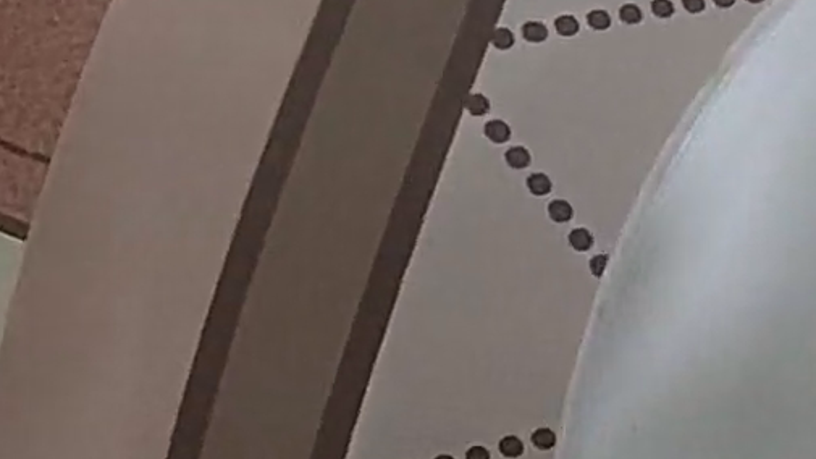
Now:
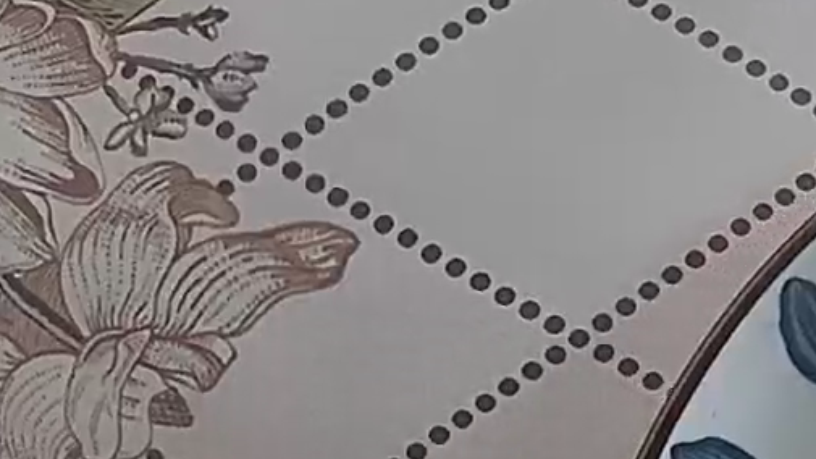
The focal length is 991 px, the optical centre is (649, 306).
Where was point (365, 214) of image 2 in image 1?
out of view
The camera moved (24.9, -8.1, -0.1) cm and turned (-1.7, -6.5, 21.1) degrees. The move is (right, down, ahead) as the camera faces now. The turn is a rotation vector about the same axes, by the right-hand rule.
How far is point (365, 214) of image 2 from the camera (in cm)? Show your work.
In image 1: out of view, so can't triangulate
Depth by eye ≈ 16.6 cm
